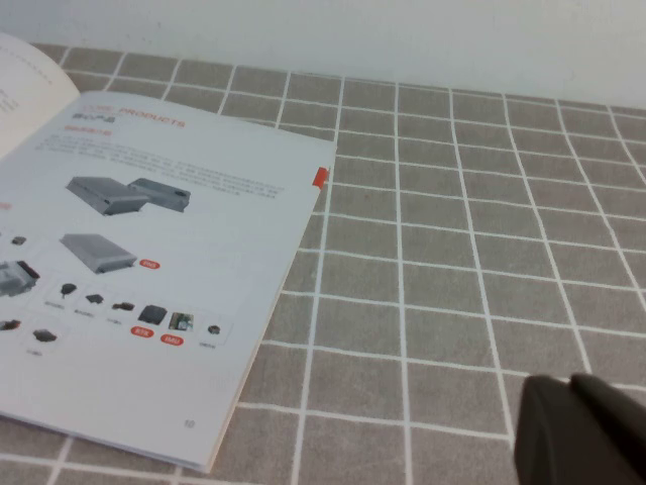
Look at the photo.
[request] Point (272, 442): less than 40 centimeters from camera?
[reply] yes
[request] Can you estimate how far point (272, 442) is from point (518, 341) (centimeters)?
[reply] 14.9 centimeters
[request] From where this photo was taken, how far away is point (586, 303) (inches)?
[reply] 14.4 inches
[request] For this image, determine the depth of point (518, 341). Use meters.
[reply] 0.336 meters
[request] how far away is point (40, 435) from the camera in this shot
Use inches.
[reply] 10.4 inches
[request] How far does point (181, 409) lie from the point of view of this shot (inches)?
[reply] 11.0 inches
